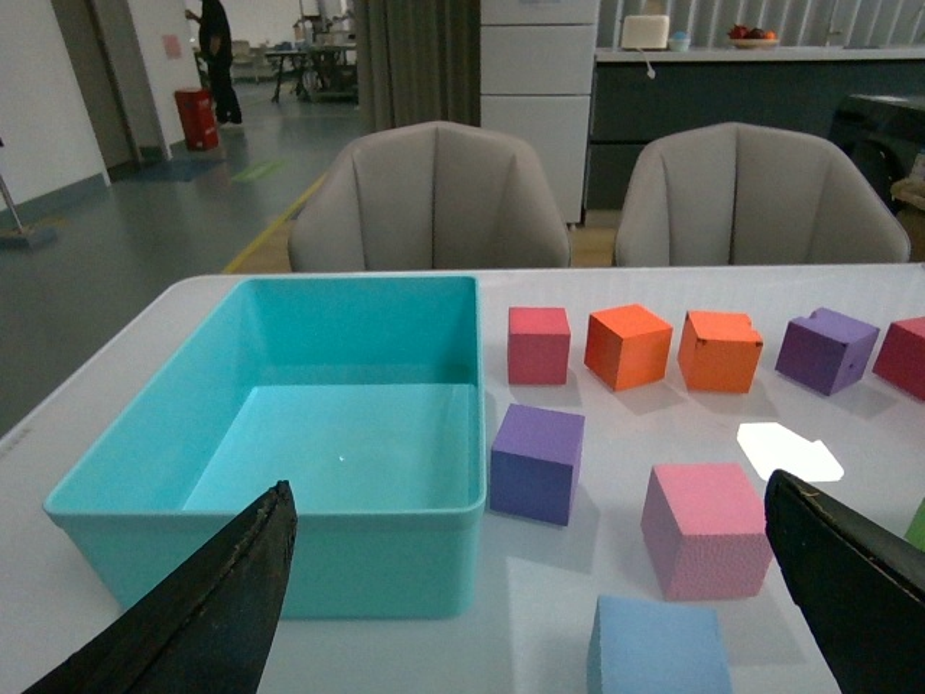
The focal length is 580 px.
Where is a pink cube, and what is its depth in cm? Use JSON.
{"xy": [708, 548], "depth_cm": 33.7}
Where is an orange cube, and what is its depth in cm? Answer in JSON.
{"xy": [720, 343], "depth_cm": 53.6}
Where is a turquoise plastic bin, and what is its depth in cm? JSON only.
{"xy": [336, 386], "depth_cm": 58.0}
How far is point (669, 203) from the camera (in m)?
0.987
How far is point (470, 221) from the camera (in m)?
1.018
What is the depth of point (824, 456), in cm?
48.6
